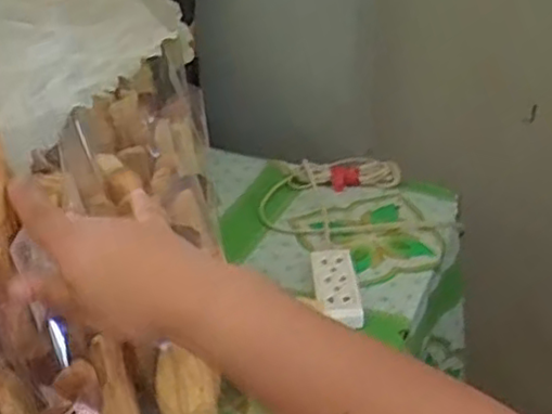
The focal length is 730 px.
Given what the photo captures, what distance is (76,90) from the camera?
2.030 feet

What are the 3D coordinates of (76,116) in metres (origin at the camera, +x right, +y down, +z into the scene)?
(-0.157, -0.071, 0.586)

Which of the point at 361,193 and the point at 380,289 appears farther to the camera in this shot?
the point at 361,193

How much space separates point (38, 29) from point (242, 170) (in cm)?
31.1

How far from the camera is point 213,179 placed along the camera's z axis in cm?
92.4

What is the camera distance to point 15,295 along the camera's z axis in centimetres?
40.3

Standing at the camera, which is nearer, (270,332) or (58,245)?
(270,332)

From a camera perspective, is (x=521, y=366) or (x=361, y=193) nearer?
(x=361, y=193)

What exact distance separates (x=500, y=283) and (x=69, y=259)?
1397mm

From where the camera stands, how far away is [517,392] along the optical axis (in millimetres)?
1734

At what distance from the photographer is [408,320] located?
2.348 ft

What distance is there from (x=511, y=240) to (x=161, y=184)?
1.070 m

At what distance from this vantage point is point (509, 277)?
1.607 metres

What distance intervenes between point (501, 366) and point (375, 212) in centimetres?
102.4

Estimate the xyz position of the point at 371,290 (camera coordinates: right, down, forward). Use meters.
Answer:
(0.097, 0.086, 0.746)

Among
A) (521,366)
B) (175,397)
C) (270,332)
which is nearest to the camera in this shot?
(270,332)

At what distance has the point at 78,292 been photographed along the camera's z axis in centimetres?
38.0

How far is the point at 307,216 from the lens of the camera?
845 mm

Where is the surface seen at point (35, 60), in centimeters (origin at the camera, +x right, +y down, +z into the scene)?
(-21.2, -12.9, 65.8)

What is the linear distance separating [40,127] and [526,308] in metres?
1.304

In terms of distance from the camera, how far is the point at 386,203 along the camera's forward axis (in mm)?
873

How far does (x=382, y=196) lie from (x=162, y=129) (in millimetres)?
280

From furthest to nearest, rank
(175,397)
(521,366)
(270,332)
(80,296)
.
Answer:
(521,366) → (175,397) → (80,296) → (270,332)
